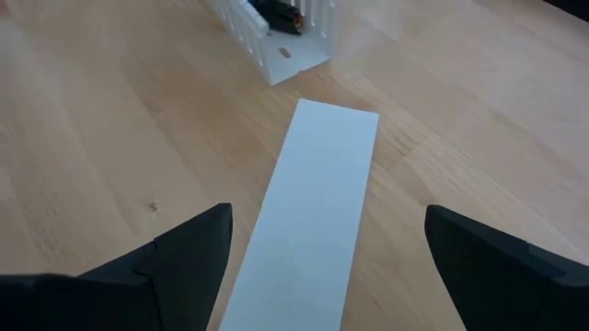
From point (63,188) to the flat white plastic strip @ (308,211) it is 0.148 m.
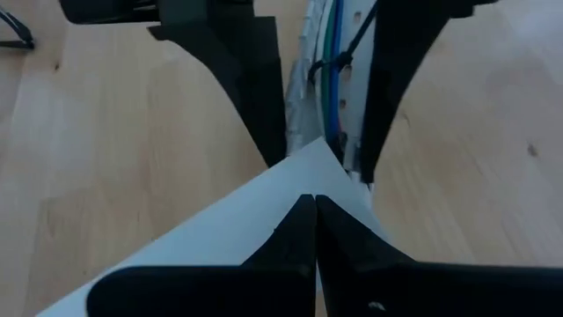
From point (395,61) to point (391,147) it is 0.069 m.
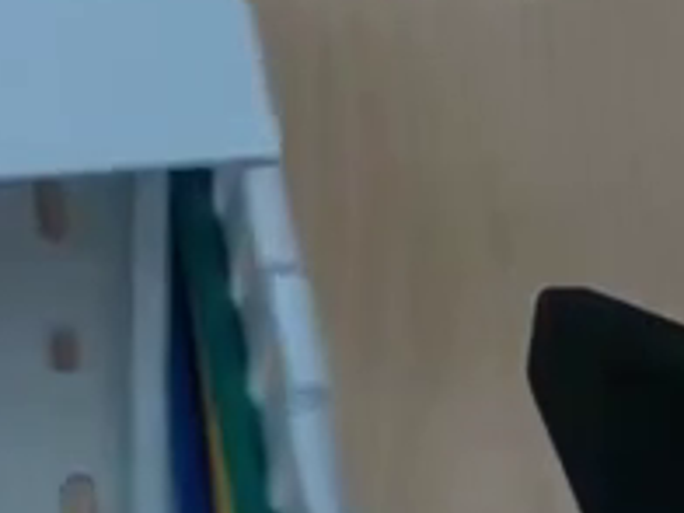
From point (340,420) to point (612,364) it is 0.067 m.
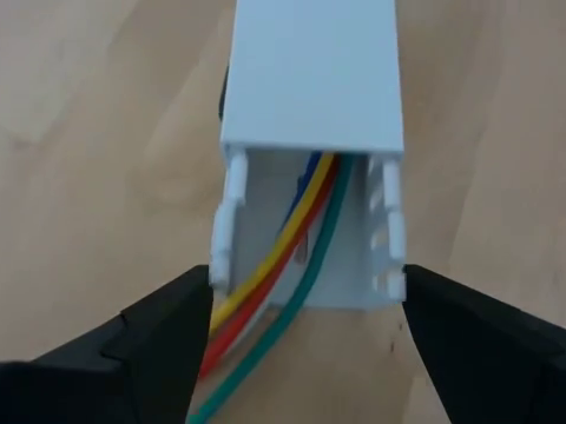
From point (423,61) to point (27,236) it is 0.182 m.
